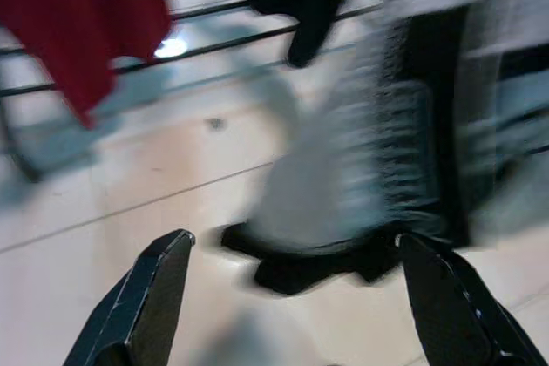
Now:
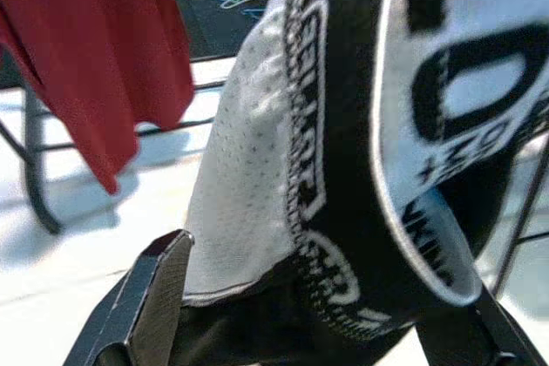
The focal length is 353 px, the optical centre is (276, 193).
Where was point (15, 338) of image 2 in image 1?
[8, 287]
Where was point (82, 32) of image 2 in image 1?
out of view
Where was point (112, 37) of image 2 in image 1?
out of view
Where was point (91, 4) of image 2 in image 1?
out of view
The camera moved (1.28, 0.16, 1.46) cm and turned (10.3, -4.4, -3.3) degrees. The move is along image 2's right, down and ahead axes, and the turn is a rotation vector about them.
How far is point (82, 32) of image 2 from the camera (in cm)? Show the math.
Same point in image 1: out of view, so can't triangulate
Depth ≈ 49.7 cm
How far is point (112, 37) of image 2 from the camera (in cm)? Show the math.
Same point in image 1: out of view, so can't triangulate
Depth ≈ 54.5 cm
